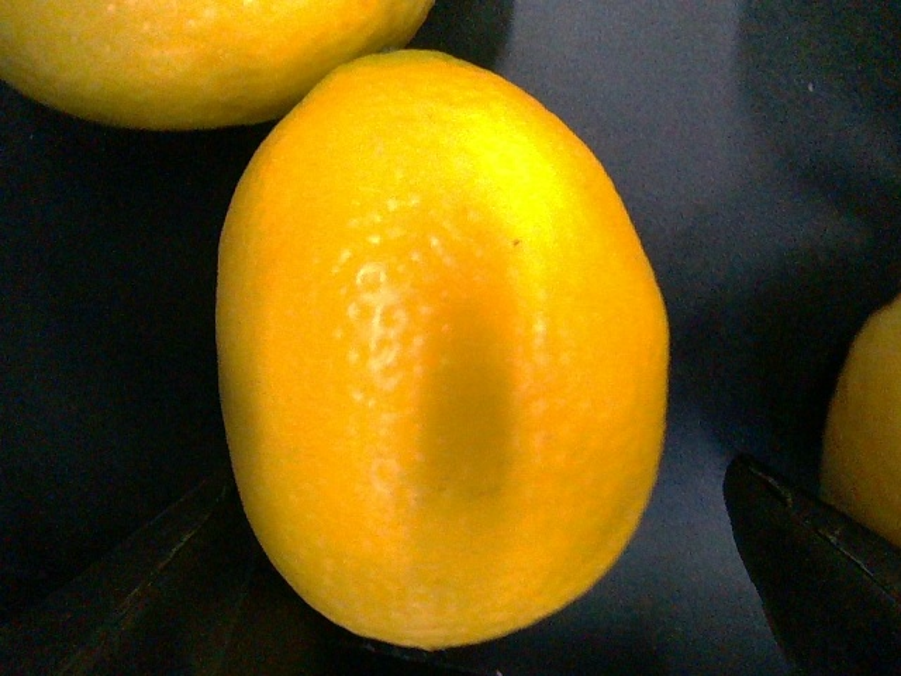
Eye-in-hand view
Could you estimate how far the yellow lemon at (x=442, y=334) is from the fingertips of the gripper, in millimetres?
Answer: Roughly 48 millimetres
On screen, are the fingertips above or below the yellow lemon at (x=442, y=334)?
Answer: Below
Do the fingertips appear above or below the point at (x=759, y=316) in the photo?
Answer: Below
